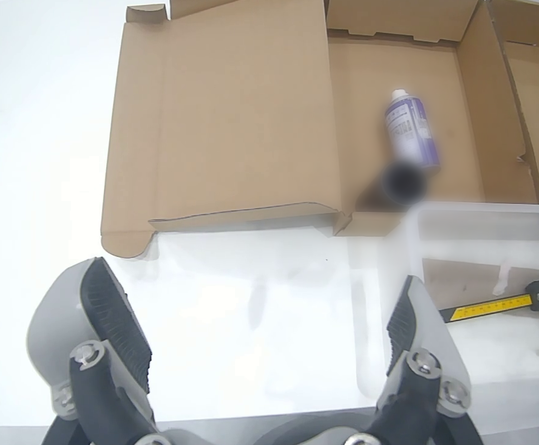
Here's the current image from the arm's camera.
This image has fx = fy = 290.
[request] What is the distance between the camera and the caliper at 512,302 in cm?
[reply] about 33.3cm
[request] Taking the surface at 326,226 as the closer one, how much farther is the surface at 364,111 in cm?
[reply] about 5.5cm
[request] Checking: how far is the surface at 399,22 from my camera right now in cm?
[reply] about 42.5cm
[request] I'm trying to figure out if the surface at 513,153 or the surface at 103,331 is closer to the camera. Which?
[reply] the surface at 103,331
